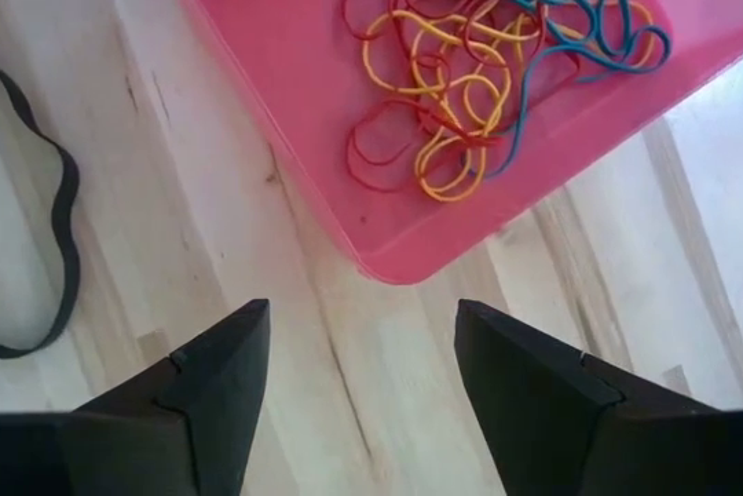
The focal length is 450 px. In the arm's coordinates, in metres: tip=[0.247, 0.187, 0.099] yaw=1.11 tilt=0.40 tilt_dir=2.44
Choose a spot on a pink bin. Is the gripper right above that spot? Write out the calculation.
Pink bin: at (284, 46)
Where the gripper would land: (328, 291)
Error right in the picture ≈ -0.023 m
Error up in the picture ≈ 0.120 m
Picture right, in the arm's axes = (cos(yaw), sin(yaw)) = (cos(1.11), sin(1.11)) = (0.445, 0.896)
Picture up, in the arm's axes = (-sin(yaw), cos(yaw)) = (-0.896, 0.445)
Move = error right × picture right + error up × picture up = -0.023 × (0.445, 0.896) + 0.120 × (-0.896, 0.445) = (-0.118, 0.033) m
Goal = tip + move = (0.247, 0.187) + (-0.118, 0.033) = (0.129, 0.220) m
Distance to move = √((-0.118)² + 0.033²) = 0.123 m
Lined up (within 0.02 m)? 0.123 ≥ 0.02, so no
